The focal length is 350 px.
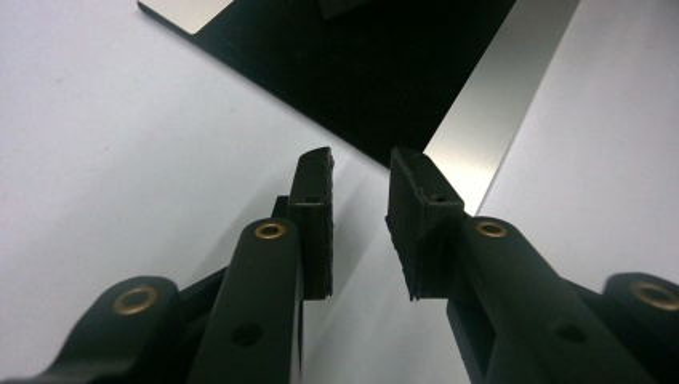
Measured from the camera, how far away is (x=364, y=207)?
0.127 meters

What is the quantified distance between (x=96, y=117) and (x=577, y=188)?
19.1 centimetres

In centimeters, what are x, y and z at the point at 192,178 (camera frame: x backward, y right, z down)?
(-12.1, -5.1, -0.5)

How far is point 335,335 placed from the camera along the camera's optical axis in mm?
109

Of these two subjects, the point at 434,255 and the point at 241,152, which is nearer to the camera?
the point at 434,255

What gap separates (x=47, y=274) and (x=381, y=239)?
0.105m

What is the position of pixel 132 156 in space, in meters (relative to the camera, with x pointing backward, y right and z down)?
(-0.121, -0.072, -0.012)

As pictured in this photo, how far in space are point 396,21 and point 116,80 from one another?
12.2cm

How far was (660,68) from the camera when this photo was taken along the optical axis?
18.2cm

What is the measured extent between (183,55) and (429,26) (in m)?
0.112

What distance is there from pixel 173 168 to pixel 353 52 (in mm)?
88

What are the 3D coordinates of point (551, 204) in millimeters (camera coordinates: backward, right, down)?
(-140, 87, 5)

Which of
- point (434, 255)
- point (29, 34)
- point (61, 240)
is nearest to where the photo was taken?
point (434, 255)

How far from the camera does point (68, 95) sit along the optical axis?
125 millimetres

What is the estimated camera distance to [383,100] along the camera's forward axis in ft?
0.473

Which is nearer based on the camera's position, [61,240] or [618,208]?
[61,240]

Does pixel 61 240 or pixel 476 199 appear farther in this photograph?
pixel 476 199

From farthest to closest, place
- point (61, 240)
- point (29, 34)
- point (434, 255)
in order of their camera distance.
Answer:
point (29, 34) → point (61, 240) → point (434, 255)

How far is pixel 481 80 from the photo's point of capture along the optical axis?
0.159 metres

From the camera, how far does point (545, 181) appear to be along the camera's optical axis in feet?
0.472

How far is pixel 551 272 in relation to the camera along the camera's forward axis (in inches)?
2.39

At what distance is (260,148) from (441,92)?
8.2cm

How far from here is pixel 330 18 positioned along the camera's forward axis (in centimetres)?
15.5
